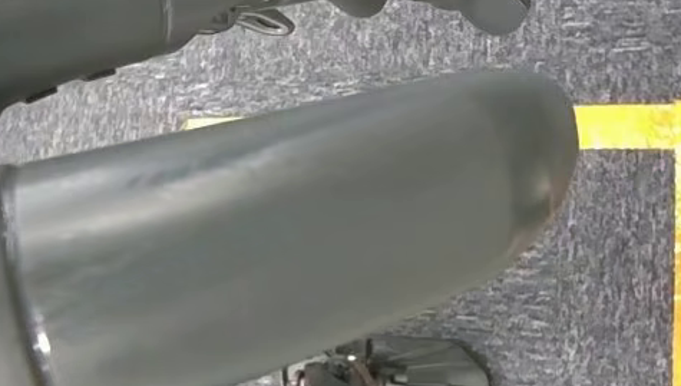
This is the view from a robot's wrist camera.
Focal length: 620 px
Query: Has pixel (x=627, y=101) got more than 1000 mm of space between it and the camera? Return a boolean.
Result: false
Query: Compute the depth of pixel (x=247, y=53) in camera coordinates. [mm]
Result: roughly 822 mm
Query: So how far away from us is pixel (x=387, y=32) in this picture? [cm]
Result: roughly 74.8 cm
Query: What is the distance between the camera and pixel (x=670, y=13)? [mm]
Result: roughly 615 mm
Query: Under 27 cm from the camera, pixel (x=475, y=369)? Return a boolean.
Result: false
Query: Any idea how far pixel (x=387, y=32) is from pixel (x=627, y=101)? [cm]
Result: roughly 28.7 cm
